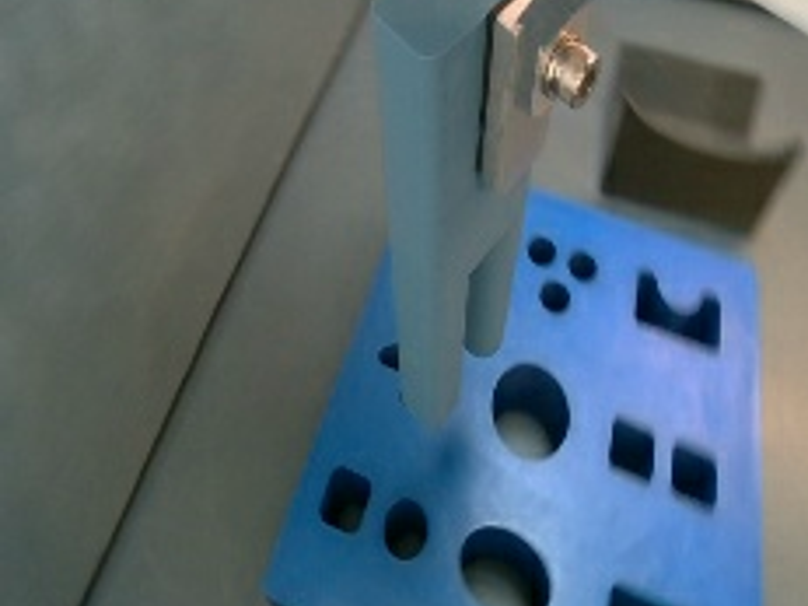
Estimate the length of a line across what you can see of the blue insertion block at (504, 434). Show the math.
Physical span: about 23.8 cm
Edge pixels: (320, 434), (757, 434)
Span in pixels = 757 - 320 = 437 px
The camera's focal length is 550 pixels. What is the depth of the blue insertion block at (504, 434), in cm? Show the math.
Depth = focal length * physical span / span in pixels = 550 * 23.8 / 437 = 30.0 cm
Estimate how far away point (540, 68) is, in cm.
11.4
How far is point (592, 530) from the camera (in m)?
0.27
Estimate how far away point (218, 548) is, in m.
0.31
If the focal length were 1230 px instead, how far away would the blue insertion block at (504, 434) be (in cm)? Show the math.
Depth = focal length * physical span / span in pixels = 1230 * 23.8 / 437 = 67.0 cm
